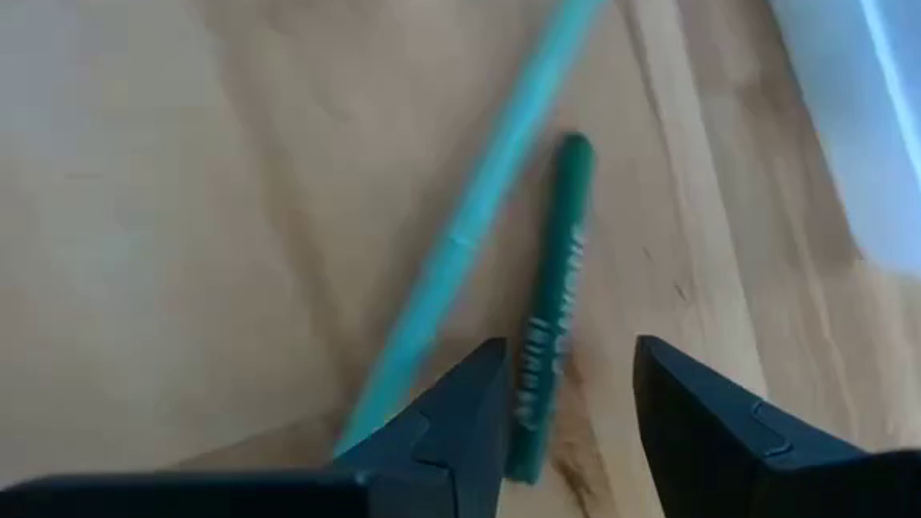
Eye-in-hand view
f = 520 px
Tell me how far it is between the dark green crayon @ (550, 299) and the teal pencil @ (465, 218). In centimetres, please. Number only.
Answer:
2.4
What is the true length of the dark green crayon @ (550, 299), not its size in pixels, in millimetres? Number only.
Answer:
75
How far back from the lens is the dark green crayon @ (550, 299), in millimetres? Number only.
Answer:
110
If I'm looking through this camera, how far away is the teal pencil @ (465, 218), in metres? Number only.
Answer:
0.108
